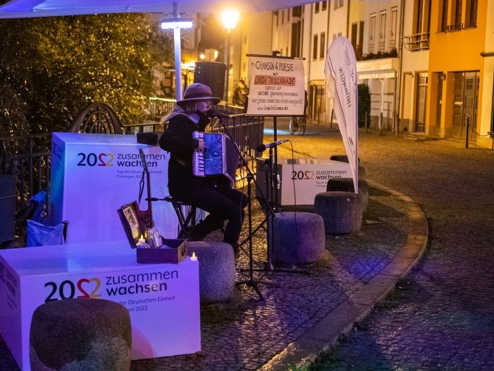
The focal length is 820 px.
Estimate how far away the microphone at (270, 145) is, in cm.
663.3
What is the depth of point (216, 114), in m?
6.639
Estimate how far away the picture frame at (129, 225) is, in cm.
527.0
